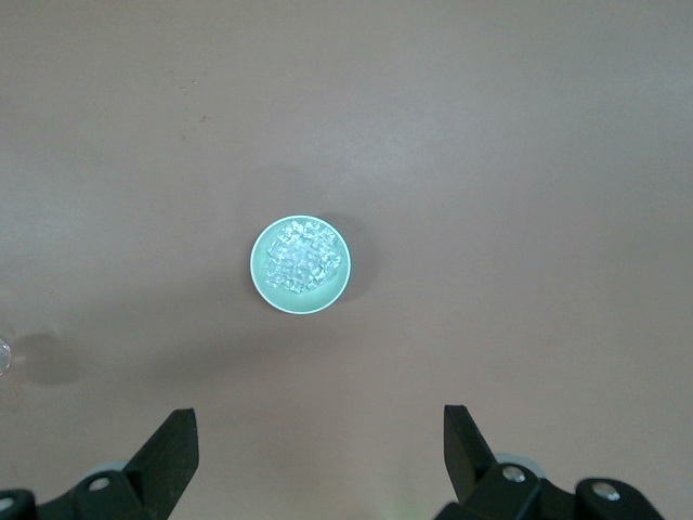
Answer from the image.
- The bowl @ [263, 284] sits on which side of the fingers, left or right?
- left
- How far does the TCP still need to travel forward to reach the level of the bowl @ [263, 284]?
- ~411 millimetres
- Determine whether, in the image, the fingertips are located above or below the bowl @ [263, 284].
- below
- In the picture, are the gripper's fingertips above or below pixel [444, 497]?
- above
